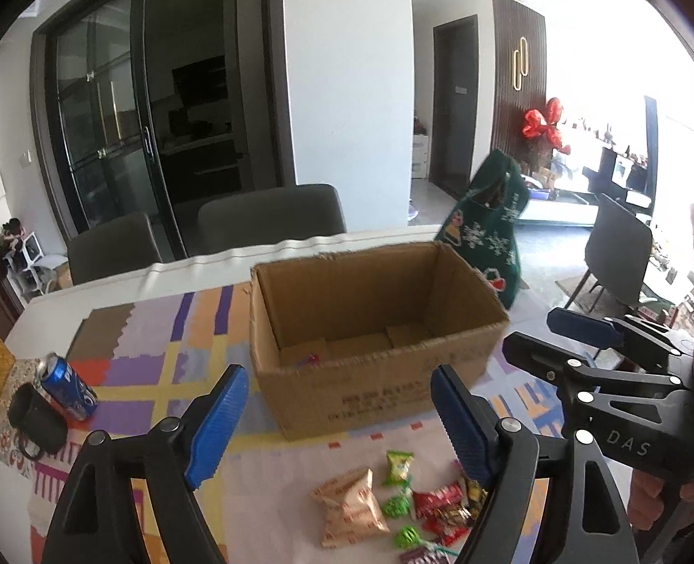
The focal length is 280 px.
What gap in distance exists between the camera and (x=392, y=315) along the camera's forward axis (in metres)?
0.394

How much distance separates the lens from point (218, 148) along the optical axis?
2.727m

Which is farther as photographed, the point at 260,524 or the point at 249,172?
the point at 249,172

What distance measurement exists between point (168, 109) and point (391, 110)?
9.702 ft

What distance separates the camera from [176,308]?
47.1 cm

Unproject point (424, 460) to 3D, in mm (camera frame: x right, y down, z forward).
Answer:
(88, 197, 260)

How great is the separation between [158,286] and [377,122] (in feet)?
3.844

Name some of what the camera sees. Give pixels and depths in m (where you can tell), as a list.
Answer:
- pink packet (310, 359)
- blue drink can (68, 386)
- black mug (36, 422)
- tan packet (350, 506): 0.195 m
- open cardboard box (380, 386): 0.232 m

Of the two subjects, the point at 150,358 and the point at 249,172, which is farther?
the point at 249,172

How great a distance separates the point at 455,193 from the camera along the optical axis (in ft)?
9.735

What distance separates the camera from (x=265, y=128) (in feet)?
4.123

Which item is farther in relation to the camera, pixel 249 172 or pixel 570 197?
pixel 570 197

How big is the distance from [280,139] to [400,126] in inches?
23.04

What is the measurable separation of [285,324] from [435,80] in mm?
3521

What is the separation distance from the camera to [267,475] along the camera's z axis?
0.809 feet

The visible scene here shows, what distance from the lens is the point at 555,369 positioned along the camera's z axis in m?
0.099

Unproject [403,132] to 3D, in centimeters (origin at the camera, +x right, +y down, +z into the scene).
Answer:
(28.6, -74.9, 125.3)

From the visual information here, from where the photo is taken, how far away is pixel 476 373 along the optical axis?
0.882 feet
